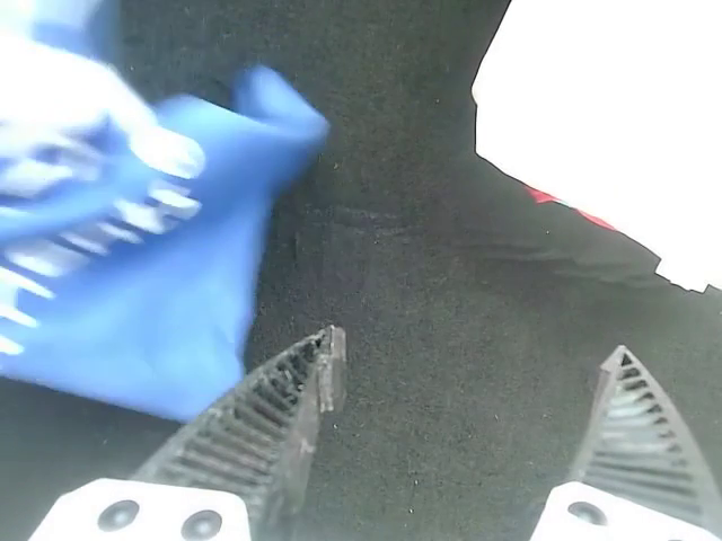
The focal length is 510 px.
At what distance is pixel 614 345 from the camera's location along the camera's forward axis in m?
0.27

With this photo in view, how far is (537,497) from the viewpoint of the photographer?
10.58 inches

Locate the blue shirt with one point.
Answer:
[125,272]

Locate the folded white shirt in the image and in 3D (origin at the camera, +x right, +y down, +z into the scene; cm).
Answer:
(609, 113), at (10.1, -5.9, 20.4)

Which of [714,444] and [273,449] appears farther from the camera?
[714,444]

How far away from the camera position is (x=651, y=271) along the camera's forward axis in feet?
0.86

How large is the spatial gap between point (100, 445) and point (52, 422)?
0.03 metres

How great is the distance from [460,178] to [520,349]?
3.68 inches

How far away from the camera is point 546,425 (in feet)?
0.88

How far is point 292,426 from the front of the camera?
13.2cm

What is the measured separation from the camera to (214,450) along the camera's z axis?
0.12m

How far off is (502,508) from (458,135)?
0.19 metres

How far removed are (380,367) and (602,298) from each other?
0.12m

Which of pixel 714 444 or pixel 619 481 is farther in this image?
pixel 714 444

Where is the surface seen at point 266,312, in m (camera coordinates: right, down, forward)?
(-0.045, 0.026, 0.263)

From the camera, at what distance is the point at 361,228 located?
0.26 meters

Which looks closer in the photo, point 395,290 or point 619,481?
point 619,481

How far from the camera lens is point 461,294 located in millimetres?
264

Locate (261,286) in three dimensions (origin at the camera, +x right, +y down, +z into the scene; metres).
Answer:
(-0.048, 0.012, 0.262)
